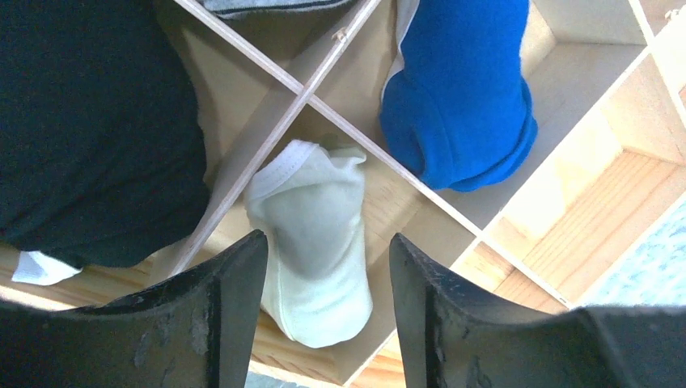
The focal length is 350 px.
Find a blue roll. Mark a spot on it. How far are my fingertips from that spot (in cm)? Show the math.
Where the fingertips would meet: at (327, 237), depth ≈ 14.9 cm
Blue roll: at (462, 97), depth ≈ 13.3 cm
Ahead = object depth - fingertip depth = 13.3 - 14.9 = -1.6 cm
Right of the fingertips ≈ 5.2 cm
Down from the fingertips ≈ -5.5 cm
Straight-line distance = sqrt(ahead^2 + right^2 + down^2) = sqrt((-1.6)^2 + 5.2^2 + (-5.5)^2) = 7.7 cm
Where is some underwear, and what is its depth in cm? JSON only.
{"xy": [311, 234], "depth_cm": 14.5}
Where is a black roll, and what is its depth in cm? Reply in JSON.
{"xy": [89, 137], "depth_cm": 9.8}
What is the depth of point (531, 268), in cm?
24.9
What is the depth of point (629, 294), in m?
0.335
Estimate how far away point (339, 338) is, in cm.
17.1
